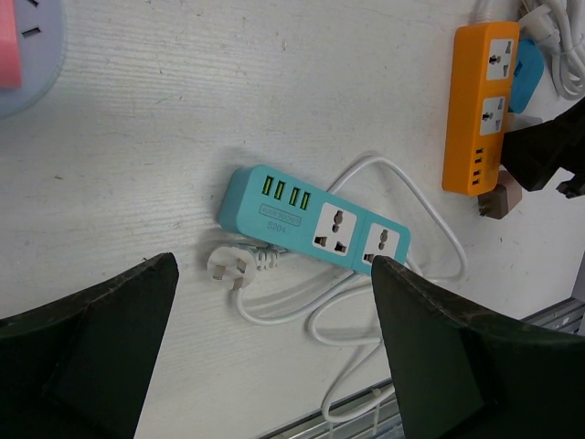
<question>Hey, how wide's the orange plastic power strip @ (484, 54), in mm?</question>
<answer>57 millimeters</answer>
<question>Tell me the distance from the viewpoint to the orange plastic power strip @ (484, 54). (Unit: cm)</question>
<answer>31.2 centimeters</answer>
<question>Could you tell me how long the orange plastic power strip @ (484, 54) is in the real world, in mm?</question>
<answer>152 millimeters</answer>
